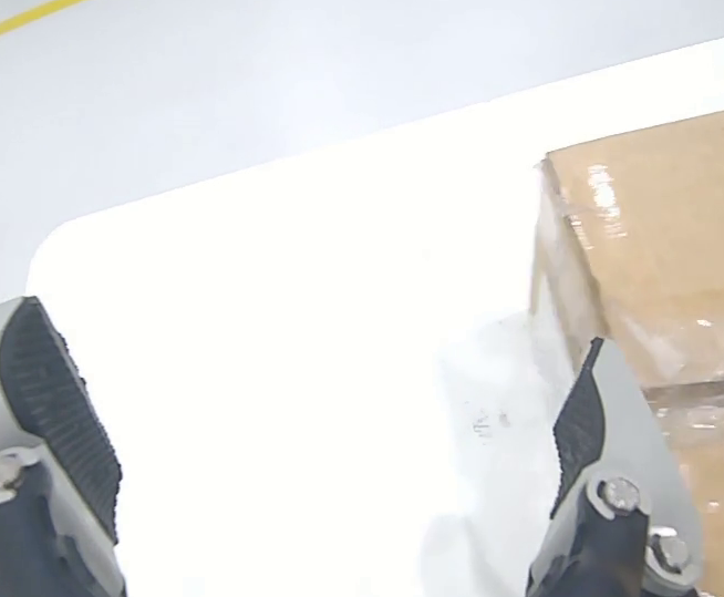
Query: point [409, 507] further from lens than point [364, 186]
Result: no
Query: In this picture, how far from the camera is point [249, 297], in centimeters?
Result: 44.4
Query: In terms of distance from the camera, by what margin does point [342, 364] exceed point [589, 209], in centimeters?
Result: 17.1
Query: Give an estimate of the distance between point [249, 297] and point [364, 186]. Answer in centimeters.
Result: 14.0
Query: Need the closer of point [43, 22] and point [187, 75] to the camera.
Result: point [187, 75]
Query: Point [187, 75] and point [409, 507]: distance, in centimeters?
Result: 155.4
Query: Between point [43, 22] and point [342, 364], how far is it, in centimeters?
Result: 218.7
